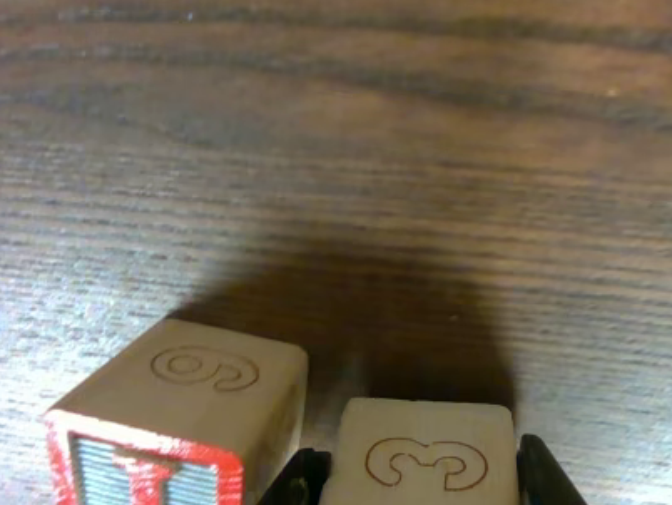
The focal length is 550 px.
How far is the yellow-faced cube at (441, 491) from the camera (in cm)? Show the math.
Physical span ≈ 2.9 cm
Endpoints: (323, 491), (517, 491)
Span in the image = 517 - 323 = 194 px
Distance from the camera = focal length × physical span / span in the image = 550 × 2.9 / 194 = 8.2 cm
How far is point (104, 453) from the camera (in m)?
0.080
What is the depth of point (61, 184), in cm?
9.7
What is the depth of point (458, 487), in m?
0.081
